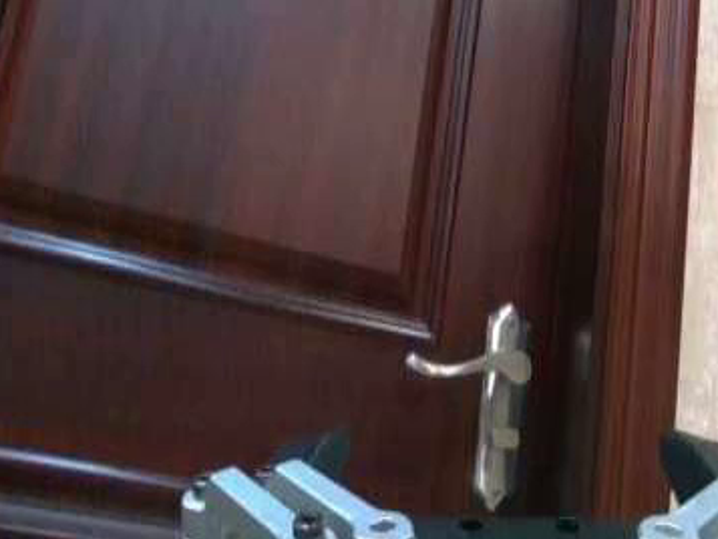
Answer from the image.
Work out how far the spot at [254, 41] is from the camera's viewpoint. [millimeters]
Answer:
~652 millimeters
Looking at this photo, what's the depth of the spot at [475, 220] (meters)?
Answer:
~0.650 meters
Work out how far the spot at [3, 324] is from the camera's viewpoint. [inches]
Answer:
~24.0 inches
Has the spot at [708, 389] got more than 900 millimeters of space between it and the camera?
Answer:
Nope
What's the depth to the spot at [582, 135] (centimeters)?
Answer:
~64.1 centimeters
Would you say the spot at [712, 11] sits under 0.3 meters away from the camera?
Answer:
Nope
